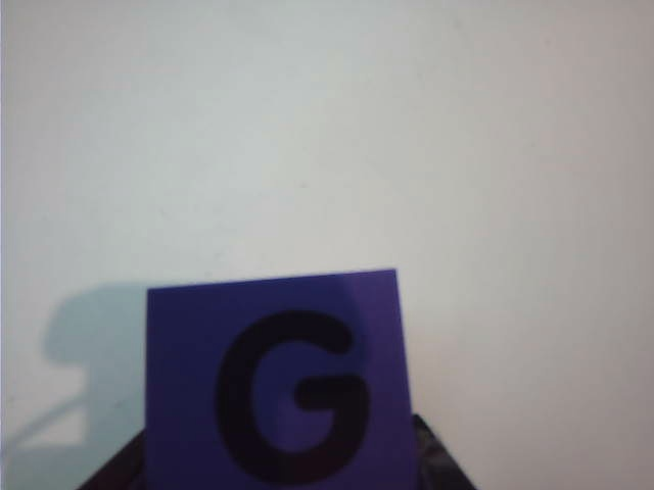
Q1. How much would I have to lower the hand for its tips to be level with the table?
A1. 65 mm.

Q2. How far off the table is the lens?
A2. 166 mm.

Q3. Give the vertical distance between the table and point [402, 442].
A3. 80 mm.

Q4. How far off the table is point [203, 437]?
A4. 76 mm.

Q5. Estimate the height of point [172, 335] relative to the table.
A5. 75 mm.

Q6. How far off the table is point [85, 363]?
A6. 0 mm.

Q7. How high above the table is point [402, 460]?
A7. 80 mm.

